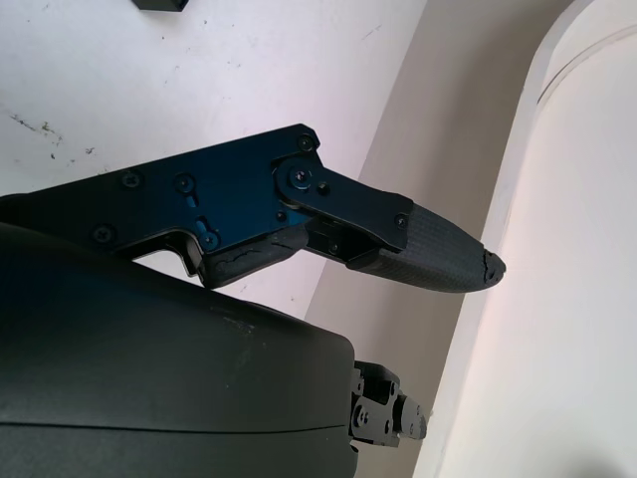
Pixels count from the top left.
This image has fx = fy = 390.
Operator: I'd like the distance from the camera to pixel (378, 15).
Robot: 58.3 cm
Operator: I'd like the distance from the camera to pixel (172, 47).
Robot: 28.4 cm
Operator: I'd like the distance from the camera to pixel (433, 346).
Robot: 67.9 cm
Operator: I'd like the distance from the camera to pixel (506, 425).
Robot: 68.8 cm
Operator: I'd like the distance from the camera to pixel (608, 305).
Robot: 69.5 cm
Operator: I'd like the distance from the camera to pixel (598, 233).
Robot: 72.7 cm
